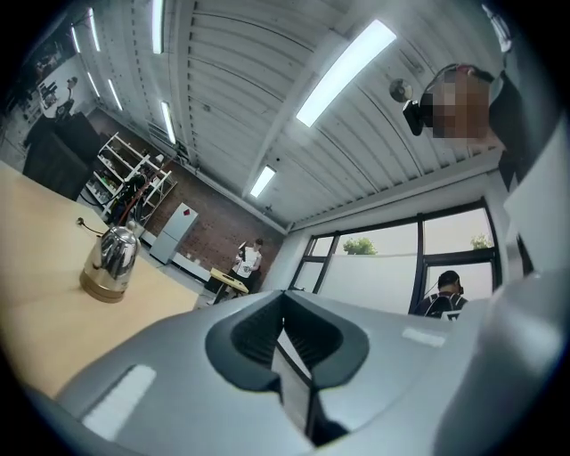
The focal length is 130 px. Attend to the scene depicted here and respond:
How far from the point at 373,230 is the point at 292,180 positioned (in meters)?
1.421

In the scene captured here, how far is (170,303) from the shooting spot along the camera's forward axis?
1.188 ft

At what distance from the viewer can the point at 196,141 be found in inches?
81.18

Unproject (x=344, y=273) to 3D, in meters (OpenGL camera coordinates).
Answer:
(0.885, -0.631, -1.772)

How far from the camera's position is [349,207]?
1.851m

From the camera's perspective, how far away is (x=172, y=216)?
6.870 ft

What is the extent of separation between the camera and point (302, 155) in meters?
1.557

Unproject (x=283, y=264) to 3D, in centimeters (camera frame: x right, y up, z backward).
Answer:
(3.6, -75.1, -281.0)

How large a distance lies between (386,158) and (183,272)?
12.413 feet

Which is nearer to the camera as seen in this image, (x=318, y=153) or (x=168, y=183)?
(x=318, y=153)

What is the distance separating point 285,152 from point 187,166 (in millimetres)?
2460

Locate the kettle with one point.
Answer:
(112,255)

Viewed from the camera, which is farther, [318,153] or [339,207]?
[339,207]

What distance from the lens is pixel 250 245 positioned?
318.3 cm

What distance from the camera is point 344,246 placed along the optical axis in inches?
82.56

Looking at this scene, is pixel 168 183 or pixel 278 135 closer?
pixel 278 135

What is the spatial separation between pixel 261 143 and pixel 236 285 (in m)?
1.843

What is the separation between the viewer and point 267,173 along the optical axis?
1729 millimetres
